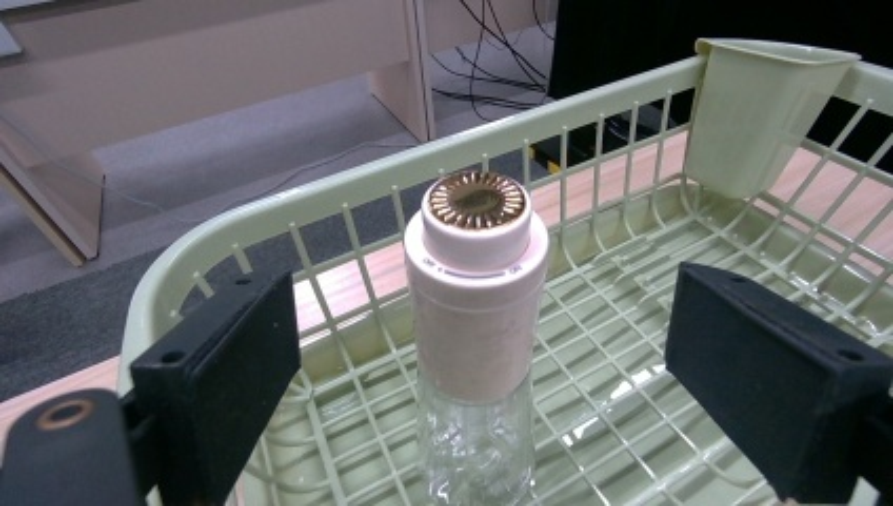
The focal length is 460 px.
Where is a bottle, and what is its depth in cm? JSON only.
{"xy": [474, 239], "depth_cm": 12.0}
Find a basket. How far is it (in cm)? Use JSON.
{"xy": [634, 448], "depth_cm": 26.3}
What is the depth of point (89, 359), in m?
1.129
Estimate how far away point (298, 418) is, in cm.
28.3
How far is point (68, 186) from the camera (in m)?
1.401
